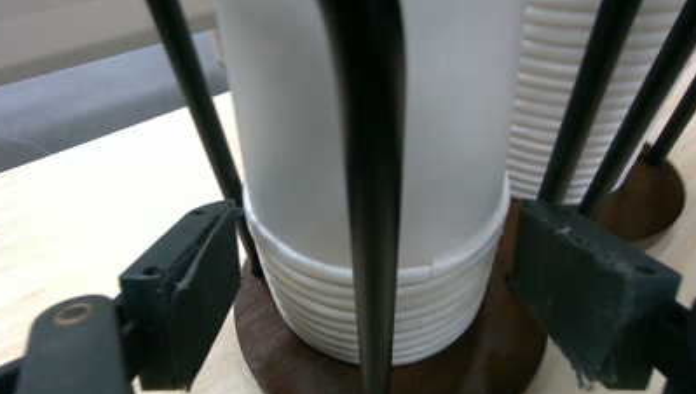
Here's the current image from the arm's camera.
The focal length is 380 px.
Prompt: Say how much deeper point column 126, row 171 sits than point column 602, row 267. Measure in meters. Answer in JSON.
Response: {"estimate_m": 0.137}

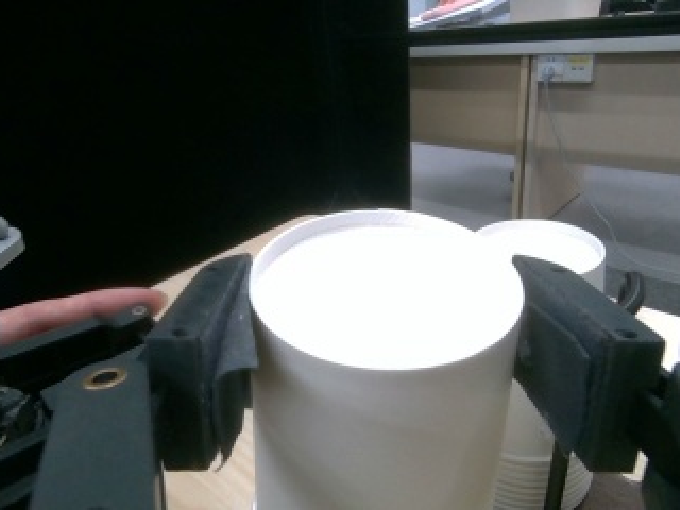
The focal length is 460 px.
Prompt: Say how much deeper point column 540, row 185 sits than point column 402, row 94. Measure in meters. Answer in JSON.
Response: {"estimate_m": 0.376}

